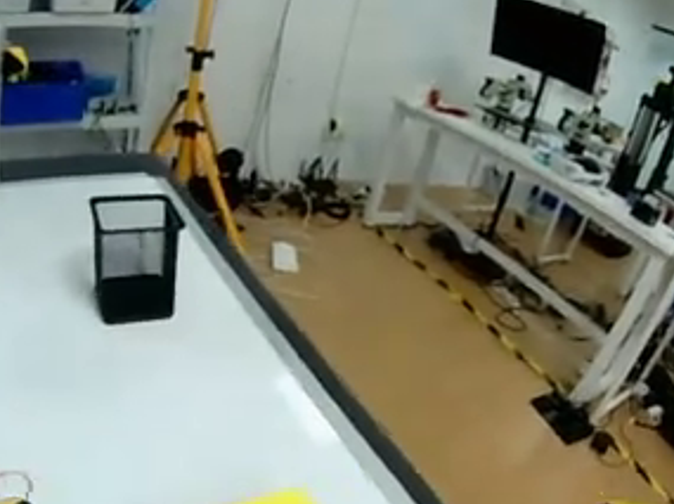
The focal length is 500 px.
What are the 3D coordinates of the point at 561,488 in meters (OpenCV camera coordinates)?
(0.737, 0.743, 1.360)

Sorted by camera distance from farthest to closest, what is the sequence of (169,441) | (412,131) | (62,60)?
1. (412,131)
2. (62,60)
3. (169,441)

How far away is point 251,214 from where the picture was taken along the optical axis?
262.9 cm

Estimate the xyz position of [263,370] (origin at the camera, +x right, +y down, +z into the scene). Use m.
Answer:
(-0.063, 0.102, 0.420)

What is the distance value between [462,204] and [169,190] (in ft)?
10.414

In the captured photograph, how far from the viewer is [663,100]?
10.809 feet

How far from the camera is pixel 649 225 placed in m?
1.557

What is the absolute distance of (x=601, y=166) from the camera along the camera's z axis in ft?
5.992

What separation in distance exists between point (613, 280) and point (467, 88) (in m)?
1.751

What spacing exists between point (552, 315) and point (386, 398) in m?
1.253

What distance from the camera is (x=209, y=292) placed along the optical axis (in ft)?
1.655

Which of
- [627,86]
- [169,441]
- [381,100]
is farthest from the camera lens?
[627,86]

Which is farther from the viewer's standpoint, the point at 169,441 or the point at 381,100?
the point at 381,100

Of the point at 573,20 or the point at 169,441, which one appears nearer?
the point at 169,441

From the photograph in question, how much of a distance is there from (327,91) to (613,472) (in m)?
2.500

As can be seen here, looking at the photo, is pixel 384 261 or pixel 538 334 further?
pixel 384 261

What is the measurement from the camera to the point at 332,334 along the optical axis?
1851mm

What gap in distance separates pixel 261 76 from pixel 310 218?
849mm

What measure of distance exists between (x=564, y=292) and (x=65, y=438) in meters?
2.940

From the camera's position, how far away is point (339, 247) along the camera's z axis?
2506 millimetres

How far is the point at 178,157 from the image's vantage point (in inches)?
80.60

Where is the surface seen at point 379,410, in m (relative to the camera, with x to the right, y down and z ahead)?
(0.140, 0.507, 1.544)

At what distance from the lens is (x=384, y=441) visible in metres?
0.380
